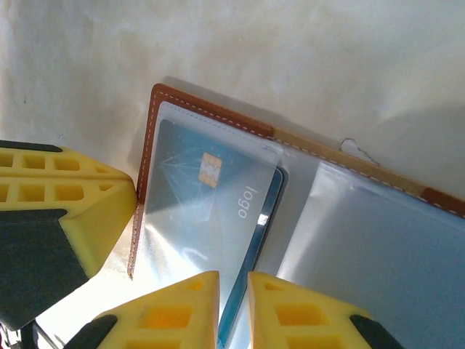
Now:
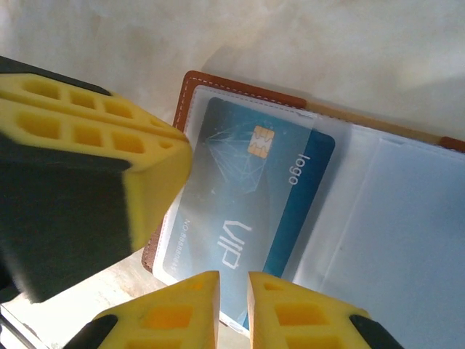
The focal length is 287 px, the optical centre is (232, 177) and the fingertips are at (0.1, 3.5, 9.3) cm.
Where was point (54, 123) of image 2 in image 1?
[4, 188]
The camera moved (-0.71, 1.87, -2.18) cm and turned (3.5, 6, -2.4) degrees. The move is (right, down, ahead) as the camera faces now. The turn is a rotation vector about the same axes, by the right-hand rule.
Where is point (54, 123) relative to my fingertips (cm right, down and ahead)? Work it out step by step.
Match in image 1: (4, 188)
Lens distortion: small
Corrected for the turn = (4, 188) rotated by (-3.5, -6, 2.4) degrees = (-51, 196)
Shift in x = -51 - 54 = -105 px
Pixels from centre = -51 - 232 = -283 px
Depth = (focal length * move right - pixels from centre * move ahead) / shift = (287 * (-0.71) - (-283) * (-2.18)) / (-105) = (-203.77 - 616.94) / (-105) = -820.71 / (-105) = 7.8 cm
Right of the camera = (x - centre x) * depth / focal length = (54 - 232) * 7.8 / 287 = -4.8 cm
Down from the camera = (y - centre y) * depth / focal length = (123 - 177) * 7.8 / 287 = -1.5 cm
Offset = (right, down, depth) - fingertips = (-4.8, -1.5, 7.8) - (0.1, 3.5, 9.3) = (-4.9, -5.0, -1.5) cm
Between the fingers? no
